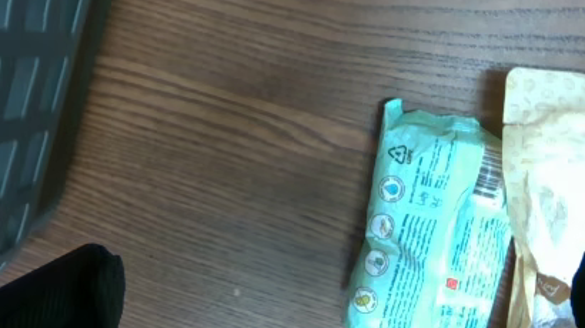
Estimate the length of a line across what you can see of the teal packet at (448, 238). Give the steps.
Actual size ~ 7.0 cm
Edge pixels: (366, 222), (505, 249)
Size in pixels = sqrt((505 - 366)**2 + (249 - 222)**2) = 142 px
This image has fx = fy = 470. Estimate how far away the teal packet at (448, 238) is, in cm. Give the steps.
Distance = focal length * actual size / size in pixels = 470 * 7.0 / 142 = 23.2 cm
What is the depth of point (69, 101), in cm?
23.5
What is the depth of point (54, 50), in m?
0.20
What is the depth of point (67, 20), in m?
0.20
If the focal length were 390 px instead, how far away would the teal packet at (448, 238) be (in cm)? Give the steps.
Distance = focal length * actual size / size in pixels = 390 * 7.0 / 142 = 19.2 cm
